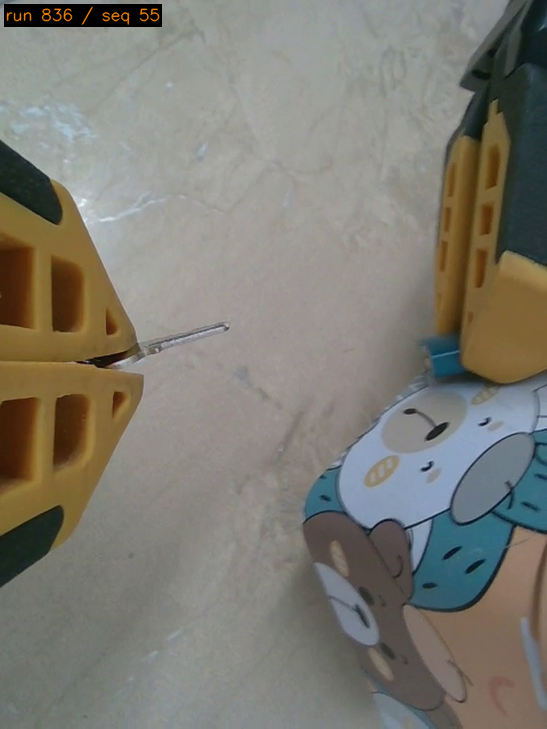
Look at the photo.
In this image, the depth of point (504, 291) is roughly 10 cm.
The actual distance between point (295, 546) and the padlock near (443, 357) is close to 10 cm.
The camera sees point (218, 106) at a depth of 22 cm.
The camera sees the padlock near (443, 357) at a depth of 13 cm.
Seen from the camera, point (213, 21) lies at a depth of 24 cm.
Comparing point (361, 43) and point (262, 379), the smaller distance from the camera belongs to point (262, 379).
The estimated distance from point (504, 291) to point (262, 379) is 11 cm.
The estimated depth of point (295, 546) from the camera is 18 cm.
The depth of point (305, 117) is 25 cm.
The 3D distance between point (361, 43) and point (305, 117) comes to 9 cm.
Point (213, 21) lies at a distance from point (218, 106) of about 6 cm.
